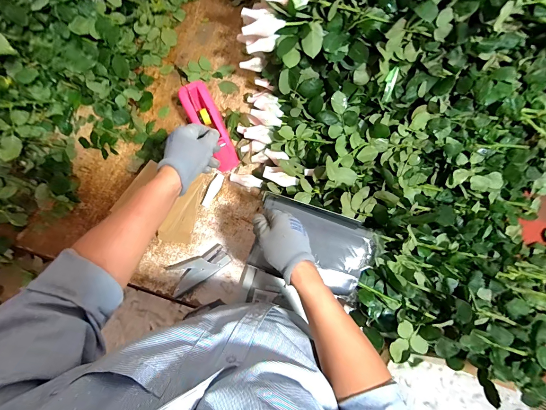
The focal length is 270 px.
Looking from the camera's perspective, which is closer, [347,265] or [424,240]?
[347,265]

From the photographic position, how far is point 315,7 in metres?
0.532

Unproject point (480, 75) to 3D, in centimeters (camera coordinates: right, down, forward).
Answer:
(44.2, -27.4, 57.7)

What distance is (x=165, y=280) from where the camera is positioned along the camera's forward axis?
0.651 meters

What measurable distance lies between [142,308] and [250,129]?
938 mm

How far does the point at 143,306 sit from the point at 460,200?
122.4 centimetres

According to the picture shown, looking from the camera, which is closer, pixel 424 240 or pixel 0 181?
pixel 424 240

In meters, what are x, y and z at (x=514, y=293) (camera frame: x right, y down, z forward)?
(0.508, 0.186, 0.571)

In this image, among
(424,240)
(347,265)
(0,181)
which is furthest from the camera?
(0,181)

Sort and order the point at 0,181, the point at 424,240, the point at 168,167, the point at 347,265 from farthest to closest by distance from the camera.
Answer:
1. the point at 0,181
2. the point at 424,240
3. the point at 347,265
4. the point at 168,167

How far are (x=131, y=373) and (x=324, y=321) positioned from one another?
240 millimetres

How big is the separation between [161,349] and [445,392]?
1343mm

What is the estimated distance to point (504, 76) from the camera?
562 millimetres

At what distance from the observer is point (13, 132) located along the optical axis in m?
0.599

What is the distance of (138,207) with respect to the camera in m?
0.392

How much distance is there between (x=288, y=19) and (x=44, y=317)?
0.617 metres

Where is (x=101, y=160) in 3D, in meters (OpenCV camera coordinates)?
(-0.450, -0.117, 0.711)

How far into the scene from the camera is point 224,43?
2.572 ft

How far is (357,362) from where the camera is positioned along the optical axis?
359 millimetres

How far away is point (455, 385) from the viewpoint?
1.123m

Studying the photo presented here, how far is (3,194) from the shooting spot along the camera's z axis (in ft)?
2.076

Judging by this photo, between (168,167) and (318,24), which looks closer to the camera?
(168,167)

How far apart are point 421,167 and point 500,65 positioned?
0.255 m
